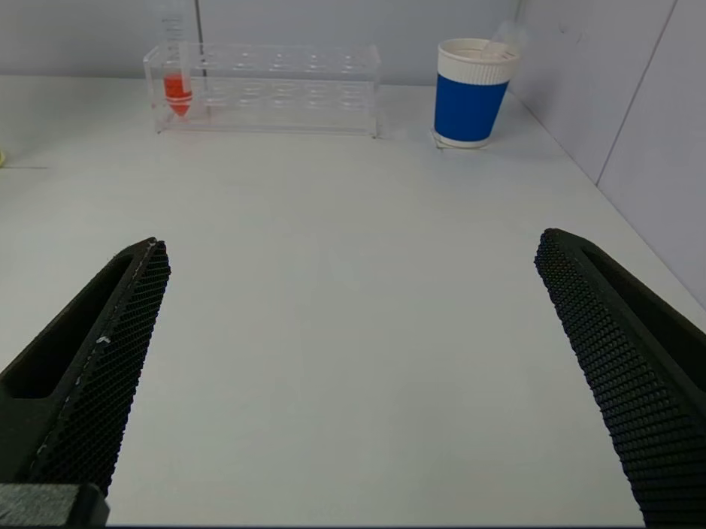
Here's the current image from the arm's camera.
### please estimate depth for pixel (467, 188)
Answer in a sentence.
From where the picture was taken, pixel (467, 188) is about 45.1cm away.

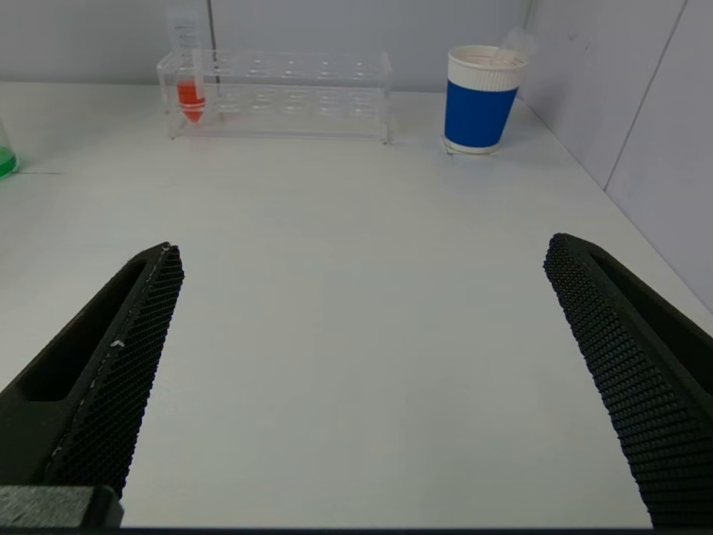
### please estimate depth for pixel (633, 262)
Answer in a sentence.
From where the picture was taken, pixel (633, 262) is about 38.0cm away.

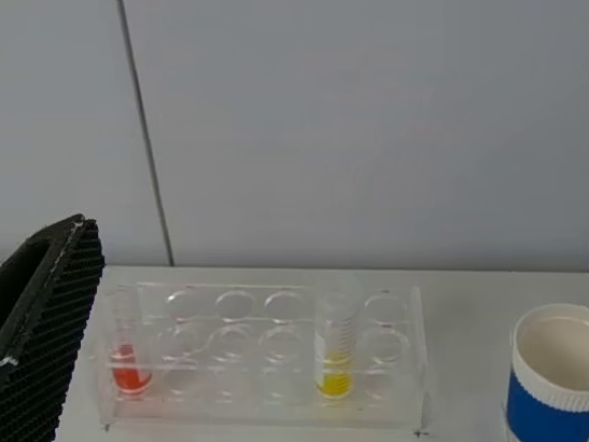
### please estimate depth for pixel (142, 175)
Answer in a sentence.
From where the picture was taken, pixel (142, 175) is about 60.8cm away.

